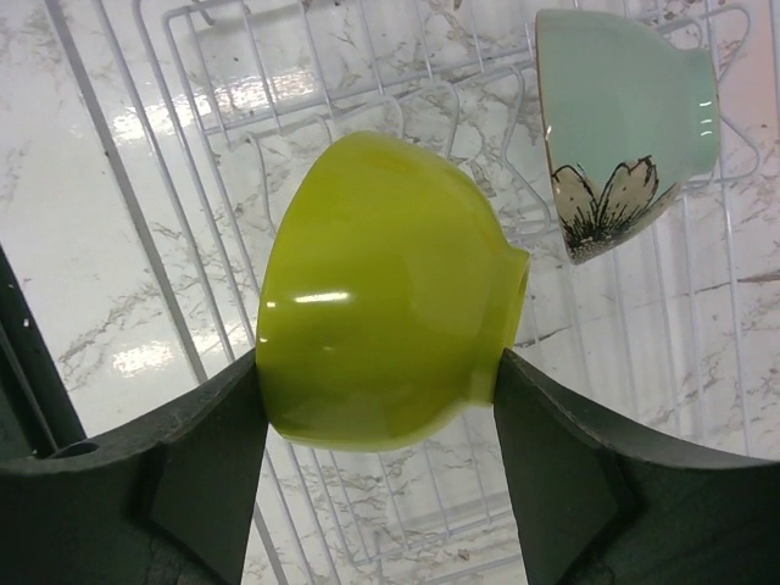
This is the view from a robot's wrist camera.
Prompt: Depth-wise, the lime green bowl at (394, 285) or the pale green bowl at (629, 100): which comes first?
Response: The lime green bowl is nearer the lens.

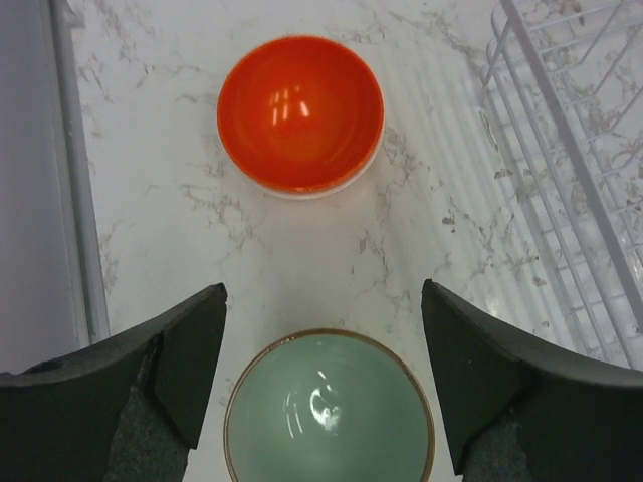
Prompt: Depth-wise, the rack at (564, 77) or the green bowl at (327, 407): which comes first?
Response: The green bowl is nearer the lens.

